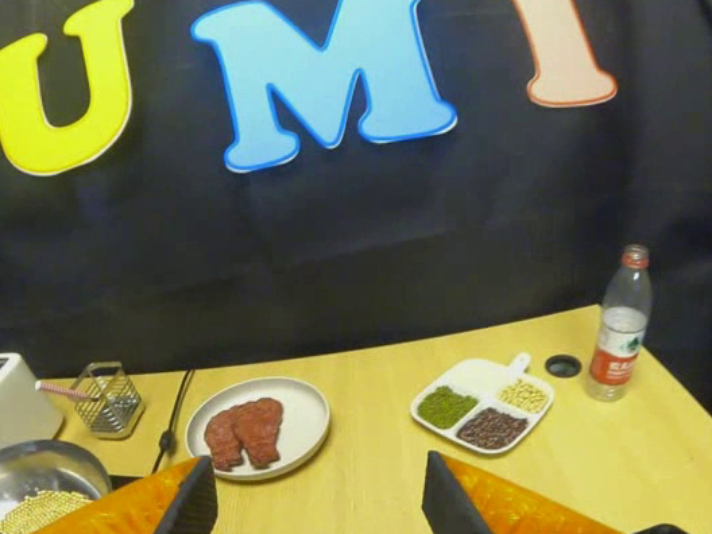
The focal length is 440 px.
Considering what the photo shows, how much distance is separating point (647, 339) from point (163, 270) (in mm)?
954

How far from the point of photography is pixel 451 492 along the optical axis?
0.378ft

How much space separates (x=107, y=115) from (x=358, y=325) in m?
0.573

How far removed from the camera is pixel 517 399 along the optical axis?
1.689ft

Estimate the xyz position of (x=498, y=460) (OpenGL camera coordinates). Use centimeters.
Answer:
(17.1, -25.1, -43.8)

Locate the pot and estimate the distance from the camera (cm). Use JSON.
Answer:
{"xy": [6, 487], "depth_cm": 32.4}

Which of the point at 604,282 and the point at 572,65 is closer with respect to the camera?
the point at 572,65

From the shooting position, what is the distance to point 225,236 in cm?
65.6

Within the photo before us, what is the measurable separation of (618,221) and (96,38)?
0.947m

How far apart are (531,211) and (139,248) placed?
650 millimetres

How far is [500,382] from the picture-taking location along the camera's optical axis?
1.815 ft

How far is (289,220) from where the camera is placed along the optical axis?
65.5 cm

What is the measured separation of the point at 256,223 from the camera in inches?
25.67

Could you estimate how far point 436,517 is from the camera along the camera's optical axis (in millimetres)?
122

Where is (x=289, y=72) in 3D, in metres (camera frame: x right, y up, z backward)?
(-0.090, 0.322, -0.564)

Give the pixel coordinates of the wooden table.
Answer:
[666,476]

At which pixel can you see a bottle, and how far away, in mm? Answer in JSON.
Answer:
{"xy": [619, 325], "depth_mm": 444}

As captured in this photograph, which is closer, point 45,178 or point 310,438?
point 310,438

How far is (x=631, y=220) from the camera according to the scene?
0.668 meters

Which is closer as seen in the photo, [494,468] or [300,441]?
[494,468]
